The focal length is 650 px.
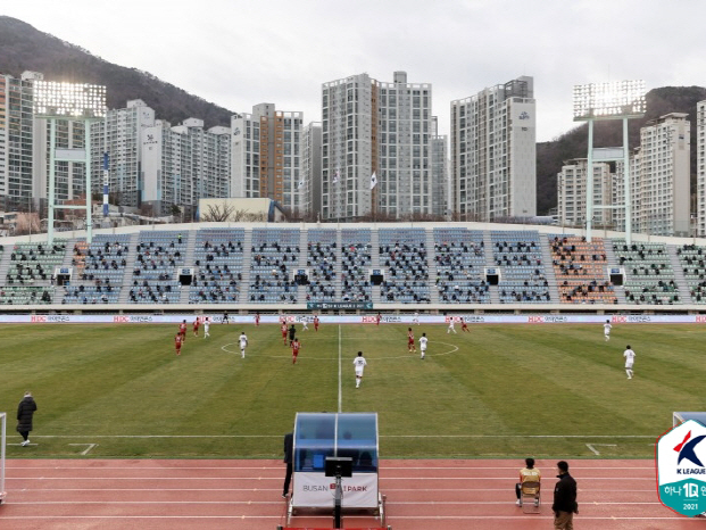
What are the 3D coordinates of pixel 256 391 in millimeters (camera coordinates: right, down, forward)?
(-3983, 5227, 26612)

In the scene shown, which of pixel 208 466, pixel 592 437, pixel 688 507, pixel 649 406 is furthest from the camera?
pixel 649 406

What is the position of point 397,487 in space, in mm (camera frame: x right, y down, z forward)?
(1040, 5217, 15219)

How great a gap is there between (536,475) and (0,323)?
58484 mm

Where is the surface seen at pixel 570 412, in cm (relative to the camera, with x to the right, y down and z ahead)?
(768, 521, 2307)

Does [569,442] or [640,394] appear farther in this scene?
[640,394]

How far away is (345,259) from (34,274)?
35.0 metres

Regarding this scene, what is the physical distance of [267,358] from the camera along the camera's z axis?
36347 millimetres

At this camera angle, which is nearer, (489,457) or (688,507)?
(688,507)

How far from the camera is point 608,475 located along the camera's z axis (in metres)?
16.1

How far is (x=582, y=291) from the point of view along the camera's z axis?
7077cm

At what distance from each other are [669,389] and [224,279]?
53394 millimetres

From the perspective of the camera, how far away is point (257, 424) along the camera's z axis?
2105cm

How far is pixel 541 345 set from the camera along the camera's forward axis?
142 ft

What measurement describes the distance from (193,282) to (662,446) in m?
69.8

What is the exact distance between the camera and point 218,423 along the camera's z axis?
834 inches

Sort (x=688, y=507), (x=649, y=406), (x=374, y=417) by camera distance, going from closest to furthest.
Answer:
1. (x=688, y=507)
2. (x=374, y=417)
3. (x=649, y=406)

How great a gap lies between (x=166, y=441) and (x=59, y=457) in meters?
2.95

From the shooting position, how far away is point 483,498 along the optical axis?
14.5 meters

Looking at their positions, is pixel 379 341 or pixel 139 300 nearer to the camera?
pixel 379 341

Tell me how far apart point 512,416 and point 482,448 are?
4318mm

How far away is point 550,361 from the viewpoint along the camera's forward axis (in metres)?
35.9

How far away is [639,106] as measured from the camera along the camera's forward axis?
242 feet
